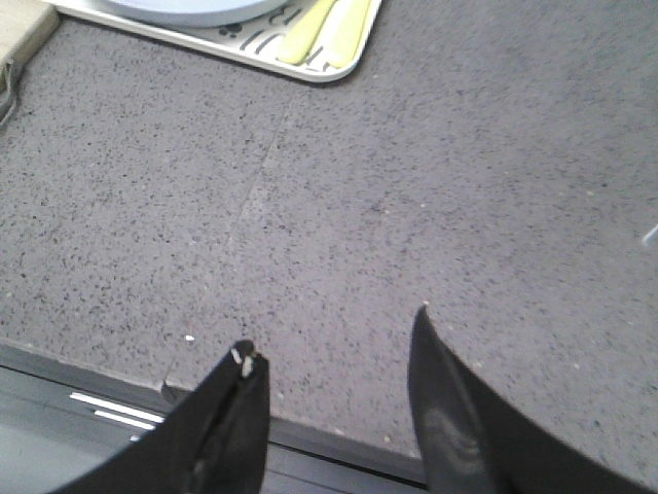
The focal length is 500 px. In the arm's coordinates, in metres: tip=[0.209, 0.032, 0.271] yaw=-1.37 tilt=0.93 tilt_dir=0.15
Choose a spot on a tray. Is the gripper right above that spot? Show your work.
Tray: pixel (250, 41)
Going straight down, the gripper lands at: (316, 477)
Gap right in the image ≈ -0.053 m
Gap up in the image ≈ 0.309 m
Image right, in the arm's axes = (cos(yaw), sin(yaw)) = (cos(-1.37), sin(-1.37)) = (0.199, -0.980)
Image up, in the arm's axes = (-sin(yaw), cos(yaw)) = (0.980, 0.199)
Move = gap right × image right + gap up × image up = -0.053 × (0.199, -0.980) + 0.309 × (0.980, 0.199) = (0.292, 0.113) m
New position = tip + move = (0.209, 0.032) + (0.292, 0.113) = (0.501, 0.145) m
Distance to move = √(0.292² + 0.113²) = 0.313 m
Lined up (within 0.02 m)? 0.313 ≥ 0.02, so no
